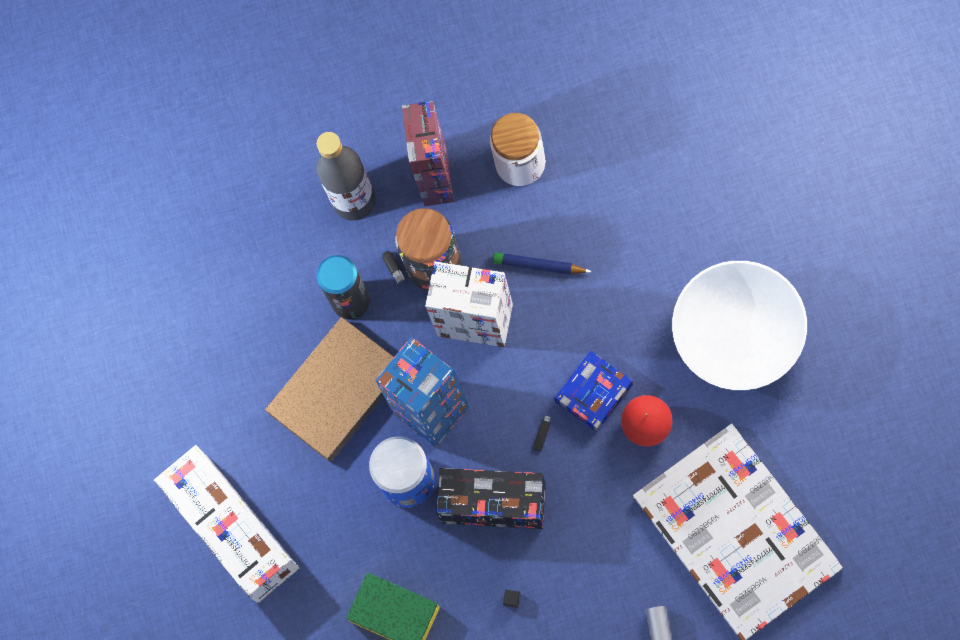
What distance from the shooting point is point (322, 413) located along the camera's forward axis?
288.5 centimetres

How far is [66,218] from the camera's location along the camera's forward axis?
301.8 cm

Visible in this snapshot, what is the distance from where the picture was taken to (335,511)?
113.26 inches

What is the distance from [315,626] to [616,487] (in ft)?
1.423

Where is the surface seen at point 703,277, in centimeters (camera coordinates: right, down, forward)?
(29.5, -5.6, 286.9)

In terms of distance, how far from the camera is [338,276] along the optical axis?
282.1cm

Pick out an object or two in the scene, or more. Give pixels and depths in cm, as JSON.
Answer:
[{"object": "plug", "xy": [393, 266], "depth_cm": 294.5}, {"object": "can", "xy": [402, 471], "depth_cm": 277.0}]

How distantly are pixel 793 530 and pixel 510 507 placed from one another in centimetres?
36.7

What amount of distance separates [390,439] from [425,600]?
214 mm

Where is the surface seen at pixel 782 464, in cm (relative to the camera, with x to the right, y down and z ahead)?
(39.6, 18.9, 284.2)

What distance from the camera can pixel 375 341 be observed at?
9.624 feet

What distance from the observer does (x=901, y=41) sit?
2.981 meters

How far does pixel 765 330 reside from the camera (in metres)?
2.887

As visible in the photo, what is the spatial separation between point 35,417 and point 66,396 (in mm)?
50

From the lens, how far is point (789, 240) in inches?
114.99
